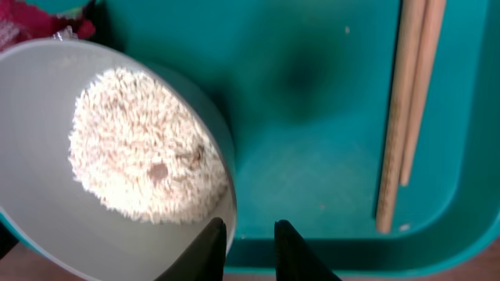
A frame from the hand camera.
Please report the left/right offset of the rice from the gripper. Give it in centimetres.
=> 5.5 cm left, approximately.
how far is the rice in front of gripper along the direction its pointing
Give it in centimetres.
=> Something like 4.6 cm.
